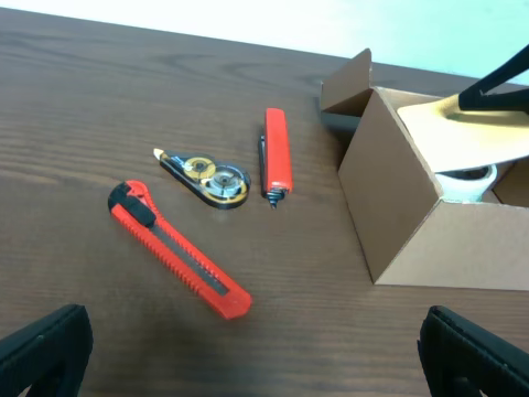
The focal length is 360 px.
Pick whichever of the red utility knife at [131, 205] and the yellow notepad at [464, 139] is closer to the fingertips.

the red utility knife

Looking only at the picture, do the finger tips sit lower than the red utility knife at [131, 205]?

yes

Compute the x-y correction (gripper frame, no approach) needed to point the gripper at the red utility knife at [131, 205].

left by 9.4 cm and down by 5.4 cm

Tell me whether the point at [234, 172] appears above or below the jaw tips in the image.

above

